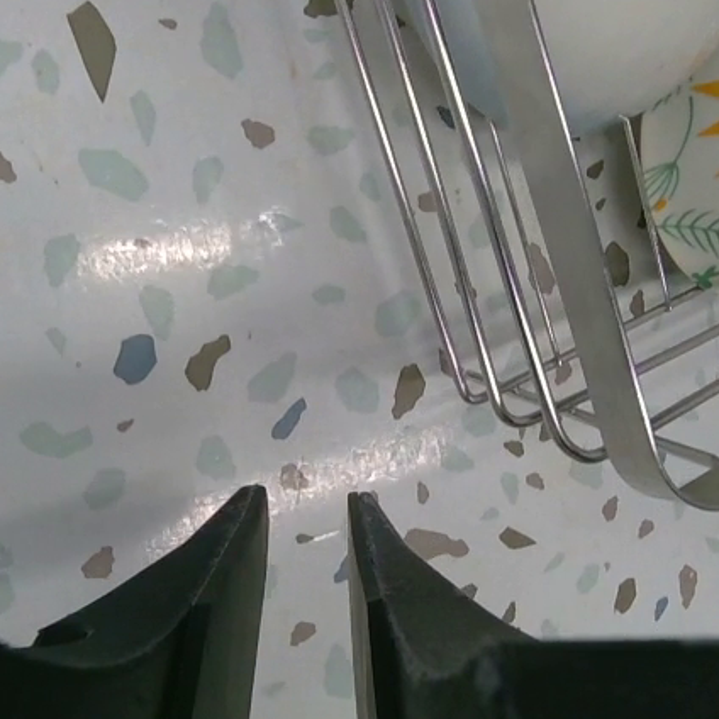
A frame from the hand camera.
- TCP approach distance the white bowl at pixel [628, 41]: 0.108 m
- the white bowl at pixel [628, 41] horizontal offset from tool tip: right: 0.086 m
